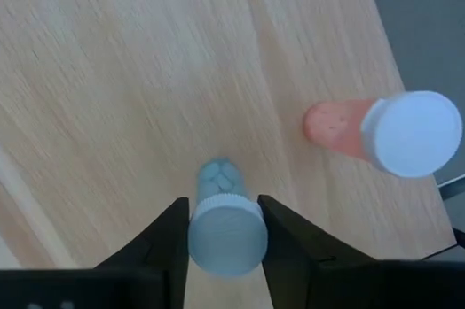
[request] If a plan requires the reddish bottle seen at 387,131 to be right of the gripper in the camera view, is that requirement met?
[reply] Yes.
[request] Seen from the camera, does reaching the pale blue bottle seen at 224,225 from its left put the hand between the reddish bottle seen at 387,131 and the pale blue bottle seen at 224,225?
[reply] No.
